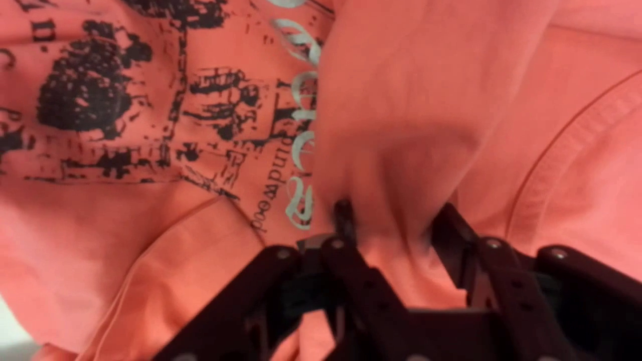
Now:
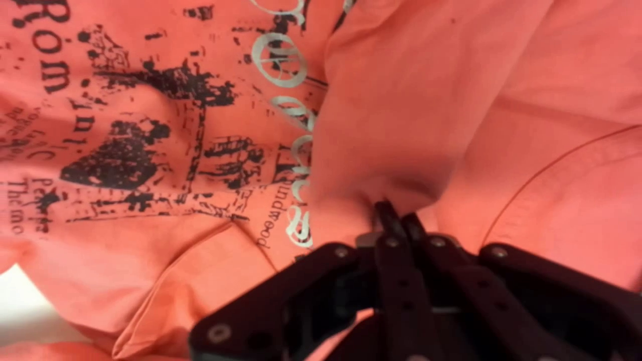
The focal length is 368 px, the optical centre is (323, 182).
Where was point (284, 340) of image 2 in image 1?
on the gripper
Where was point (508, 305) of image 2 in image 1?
on the gripper
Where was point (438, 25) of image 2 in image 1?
out of view
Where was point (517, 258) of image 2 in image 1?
on the gripper
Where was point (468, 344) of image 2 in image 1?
on the gripper
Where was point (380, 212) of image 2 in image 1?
on the gripper
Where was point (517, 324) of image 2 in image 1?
on the gripper
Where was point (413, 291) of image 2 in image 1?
on the gripper
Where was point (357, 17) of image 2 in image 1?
out of view
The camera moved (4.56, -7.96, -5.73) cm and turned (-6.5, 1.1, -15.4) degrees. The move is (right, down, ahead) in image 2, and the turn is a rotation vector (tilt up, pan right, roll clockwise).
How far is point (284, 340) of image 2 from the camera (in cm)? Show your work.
Same point in image 1: it moves with the camera, so can't triangulate
Depth ≈ 9.0 cm
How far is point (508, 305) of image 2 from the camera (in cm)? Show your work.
Same point in image 1: it moves with the camera, so can't triangulate
Depth ≈ 8.9 cm
